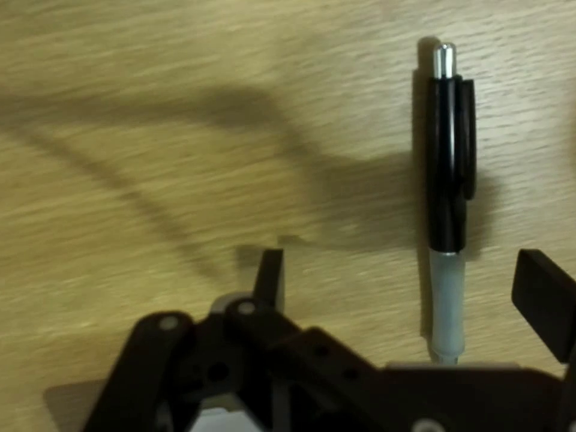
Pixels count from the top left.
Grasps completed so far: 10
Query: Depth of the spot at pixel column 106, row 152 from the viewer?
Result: About 0.157 meters.
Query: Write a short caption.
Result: Click pen on a wood-grain surface
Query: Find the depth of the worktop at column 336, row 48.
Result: About 0.144 meters.
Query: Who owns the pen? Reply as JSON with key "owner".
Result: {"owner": "can't tell from the photo"}
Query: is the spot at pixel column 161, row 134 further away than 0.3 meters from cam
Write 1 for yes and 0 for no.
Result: 0
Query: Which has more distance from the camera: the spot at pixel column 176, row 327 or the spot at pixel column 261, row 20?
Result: The spot at pixel column 261, row 20.
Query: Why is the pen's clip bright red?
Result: The pen's clip isn't red; it's black.
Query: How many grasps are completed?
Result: 10 grasps have been completed so far.
